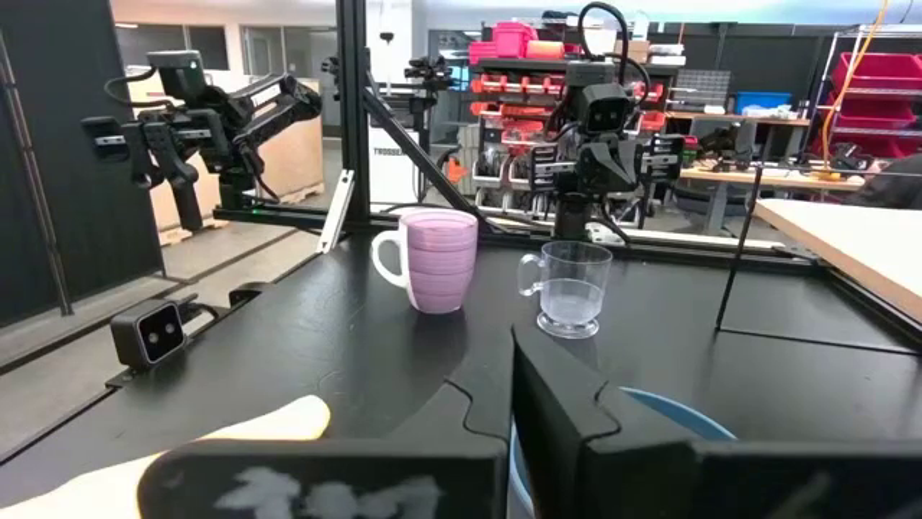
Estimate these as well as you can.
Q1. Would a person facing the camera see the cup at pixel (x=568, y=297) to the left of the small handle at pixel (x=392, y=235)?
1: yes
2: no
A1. 1: yes

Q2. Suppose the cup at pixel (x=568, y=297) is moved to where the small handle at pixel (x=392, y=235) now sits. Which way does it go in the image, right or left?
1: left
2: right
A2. 1: left

